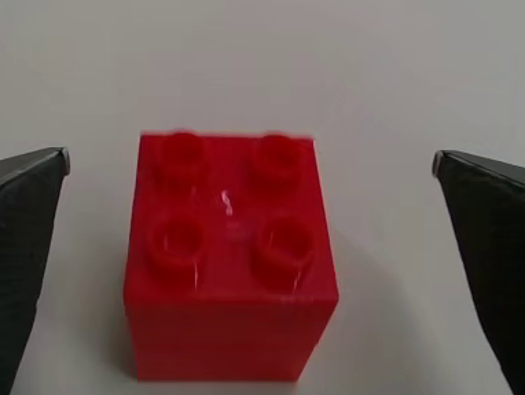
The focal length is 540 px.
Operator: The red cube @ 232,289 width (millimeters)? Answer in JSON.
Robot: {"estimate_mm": 32}
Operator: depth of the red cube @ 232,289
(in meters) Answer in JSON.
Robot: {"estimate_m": 0.082}
